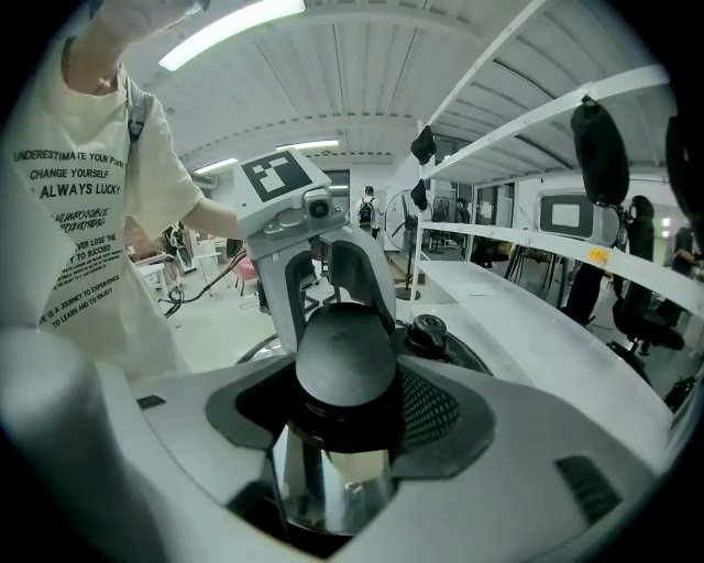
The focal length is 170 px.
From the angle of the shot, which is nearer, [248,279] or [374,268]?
[374,268]

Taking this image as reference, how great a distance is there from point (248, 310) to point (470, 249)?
2.720 metres

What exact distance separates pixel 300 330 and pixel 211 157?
482.4cm

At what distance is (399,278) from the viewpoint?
268.8cm

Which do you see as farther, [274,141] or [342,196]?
[342,196]

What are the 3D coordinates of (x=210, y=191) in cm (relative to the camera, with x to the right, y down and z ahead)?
(-433.6, -269.8, 399.4)

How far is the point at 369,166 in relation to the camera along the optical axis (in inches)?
161.43

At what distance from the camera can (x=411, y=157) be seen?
144.89 inches

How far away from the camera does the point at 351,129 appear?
2.636 m

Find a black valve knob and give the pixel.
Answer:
[426, 330]

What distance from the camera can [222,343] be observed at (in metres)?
1.396

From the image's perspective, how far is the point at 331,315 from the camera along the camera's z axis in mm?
110

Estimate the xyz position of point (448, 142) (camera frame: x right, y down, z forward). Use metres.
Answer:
(3.093, -4.212, 3.868)

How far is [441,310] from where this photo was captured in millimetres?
1616

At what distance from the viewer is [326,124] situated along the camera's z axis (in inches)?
91.87

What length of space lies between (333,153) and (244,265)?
12.032 feet

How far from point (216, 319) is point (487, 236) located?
2686 mm

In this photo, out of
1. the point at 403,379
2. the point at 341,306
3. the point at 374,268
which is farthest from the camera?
the point at 374,268
